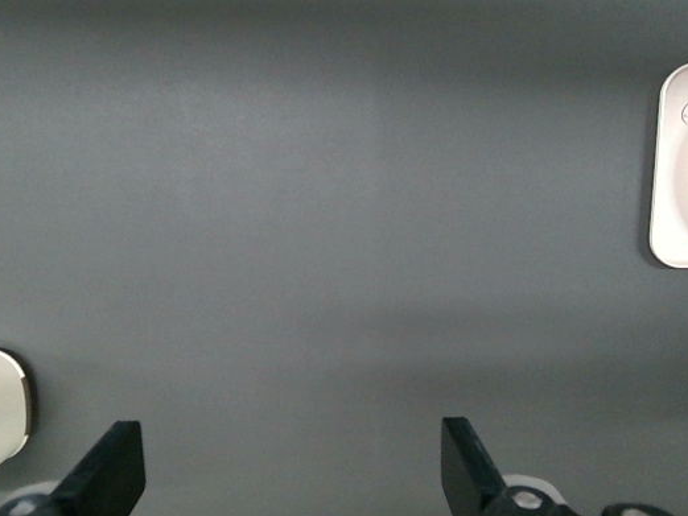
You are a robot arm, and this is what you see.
The direct distance between the spot at x=651, y=429 and the tray @ x=679, y=199 works out to 268 millimetres.
The distance of the spot at x=53, y=89 from the spot at x=259, y=488 is about 513 millimetres.
In this image, the depth of the spot at x=259, y=488 is roughly 604 millimetres.
The range from the camera to the tray @ x=679, y=199 is 578 millimetres.
The straight-line distance between the spot at x=205, y=232 and the spot at x=229, y=281 is 61 millimetres.
The 3D distance between the spot at x=675, y=457 and the spot at x=655, y=133 comes to 377 millimetres.
The spot at x=655, y=133 is at a depth of 571 millimetres.
